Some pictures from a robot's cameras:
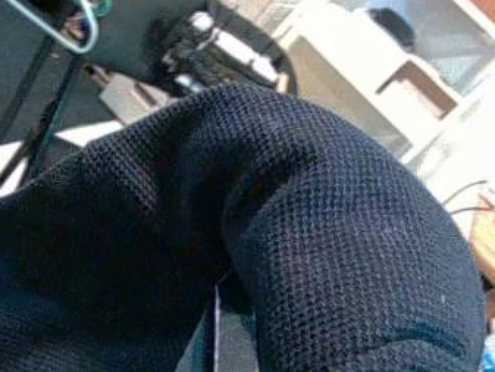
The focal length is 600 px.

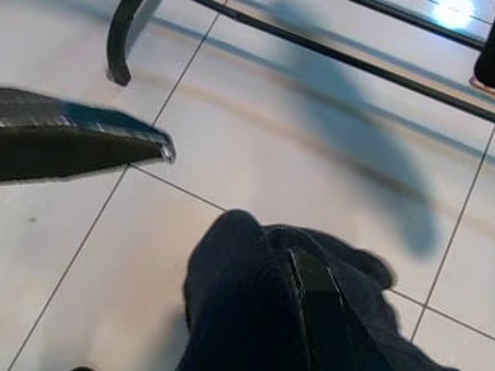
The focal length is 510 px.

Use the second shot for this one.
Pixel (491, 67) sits 52.0 cm from the camera.
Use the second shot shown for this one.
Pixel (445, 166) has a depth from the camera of 89.6 cm.
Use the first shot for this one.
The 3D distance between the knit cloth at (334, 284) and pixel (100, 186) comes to 5.3 cm.
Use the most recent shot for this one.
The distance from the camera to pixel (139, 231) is 86.9 cm.
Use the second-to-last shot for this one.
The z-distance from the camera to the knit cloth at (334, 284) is 6.9 cm.
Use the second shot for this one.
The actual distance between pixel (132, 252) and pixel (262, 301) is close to 80.7 cm.
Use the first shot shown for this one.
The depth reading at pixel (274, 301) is 7.1 cm.
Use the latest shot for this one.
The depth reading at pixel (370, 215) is 87.4 cm.
